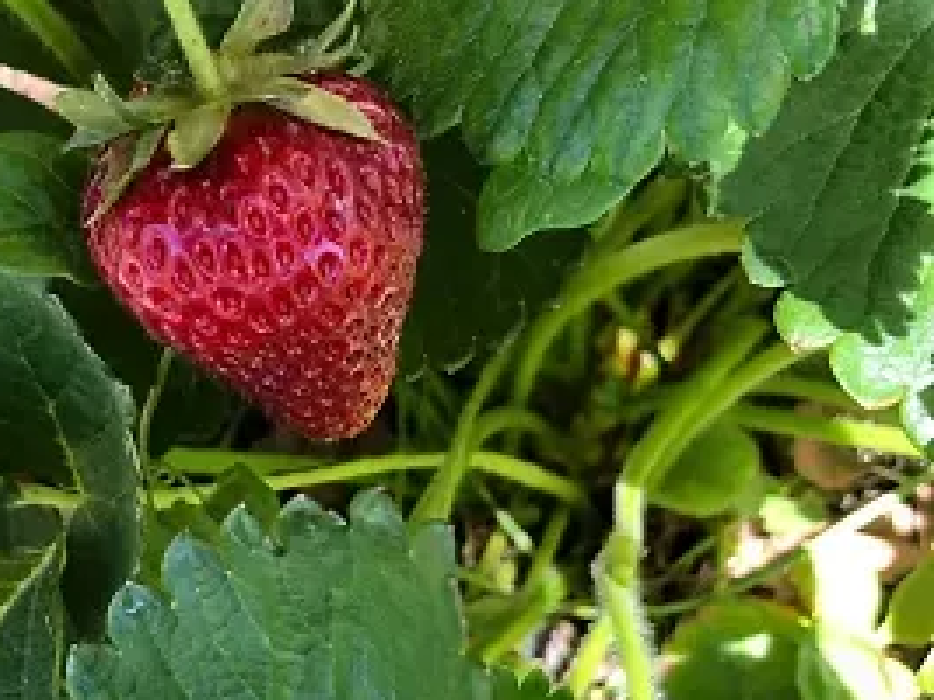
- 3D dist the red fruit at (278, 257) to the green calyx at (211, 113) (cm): 1.5
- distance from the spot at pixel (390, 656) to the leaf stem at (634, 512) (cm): 9.2
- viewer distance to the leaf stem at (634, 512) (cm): 35.9
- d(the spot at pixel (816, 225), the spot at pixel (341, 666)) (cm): 6.8
